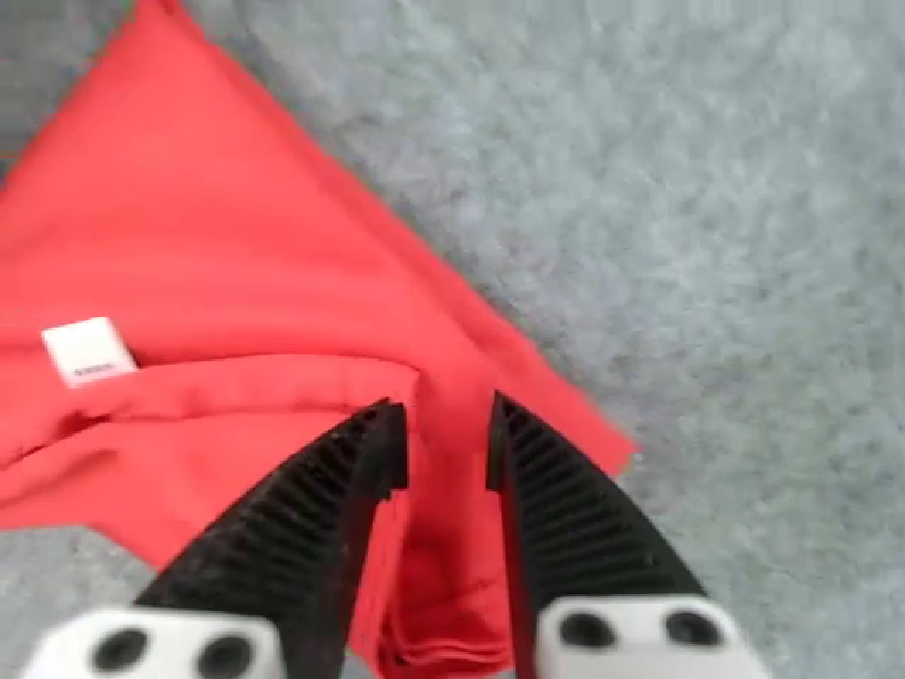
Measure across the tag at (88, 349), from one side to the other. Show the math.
True size: about 1.5 cm
Edges: (81, 321), (96, 378)
Apparent size = sqrt((96 - 81)^2 + (378 - 321)^2) = 59 px
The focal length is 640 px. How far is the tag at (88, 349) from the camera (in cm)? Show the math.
Distance = focal length * true size / apparent size = 640 * 1.5 / 59 = 16.3 cm
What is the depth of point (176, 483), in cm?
16.3
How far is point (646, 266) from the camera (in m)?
0.175
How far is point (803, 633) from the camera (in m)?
0.225
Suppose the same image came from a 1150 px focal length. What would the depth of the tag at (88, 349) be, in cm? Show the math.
Distance = focal length * true size / apparent size = 1150 * 1.5 / 59 = 29.2 cm
